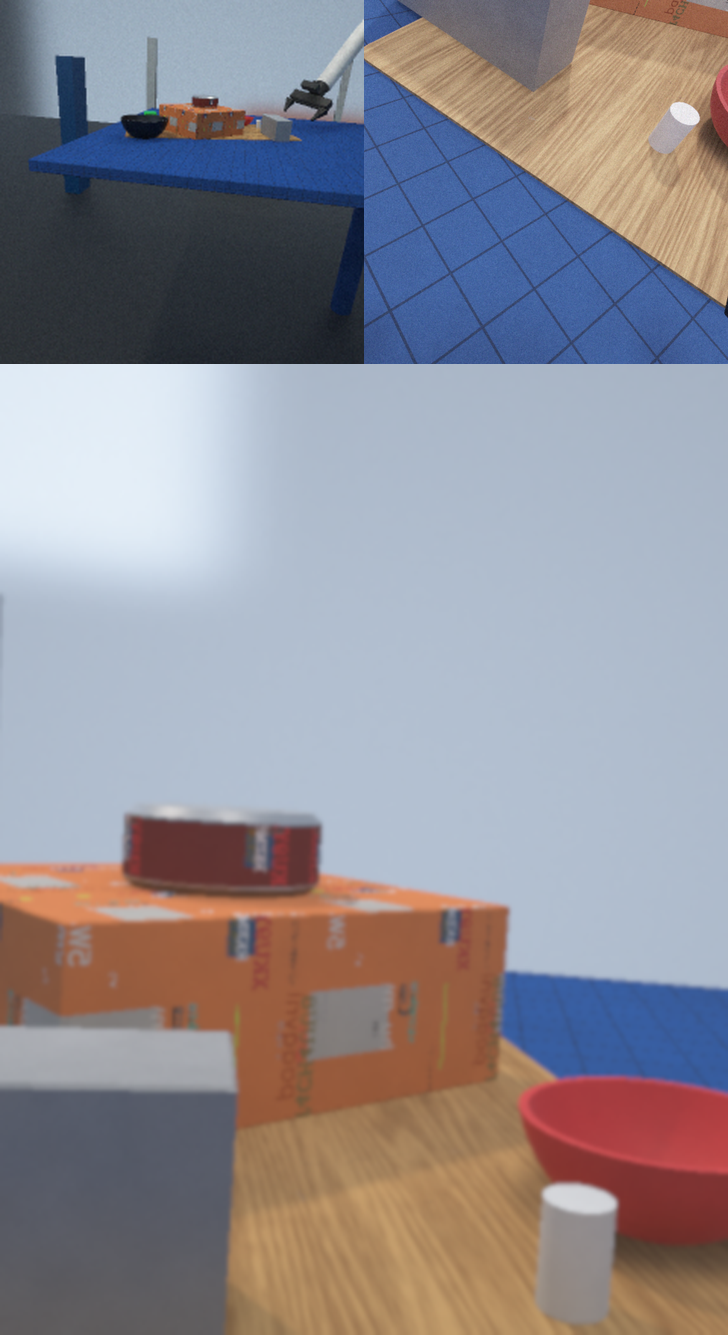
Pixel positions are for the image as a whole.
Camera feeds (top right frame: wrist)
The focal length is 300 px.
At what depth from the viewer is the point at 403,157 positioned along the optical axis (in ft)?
0.53

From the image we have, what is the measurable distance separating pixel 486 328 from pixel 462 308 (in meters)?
0.01

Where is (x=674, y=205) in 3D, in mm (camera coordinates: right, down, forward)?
(73, 13, 175)

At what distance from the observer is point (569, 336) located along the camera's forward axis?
132mm

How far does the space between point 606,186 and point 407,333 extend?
0.393 ft

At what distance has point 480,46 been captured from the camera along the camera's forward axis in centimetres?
20.4

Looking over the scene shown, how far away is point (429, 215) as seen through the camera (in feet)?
0.49

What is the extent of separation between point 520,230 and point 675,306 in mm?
84

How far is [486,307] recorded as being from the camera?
0.432 feet

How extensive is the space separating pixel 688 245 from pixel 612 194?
0.05 meters

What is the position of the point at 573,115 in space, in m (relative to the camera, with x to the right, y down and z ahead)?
(0.018, -0.043, 0.198)

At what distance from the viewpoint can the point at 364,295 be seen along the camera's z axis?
0.13 meters

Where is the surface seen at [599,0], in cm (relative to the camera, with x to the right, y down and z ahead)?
(4.8, -16.1, 27.0)

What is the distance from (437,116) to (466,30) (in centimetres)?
6.6

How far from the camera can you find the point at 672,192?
0.18m

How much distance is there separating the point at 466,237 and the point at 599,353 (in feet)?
0.26

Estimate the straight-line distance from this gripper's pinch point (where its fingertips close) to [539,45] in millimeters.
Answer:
140

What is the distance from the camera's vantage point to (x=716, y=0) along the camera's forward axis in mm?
259

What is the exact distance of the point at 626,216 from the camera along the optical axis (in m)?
0.17
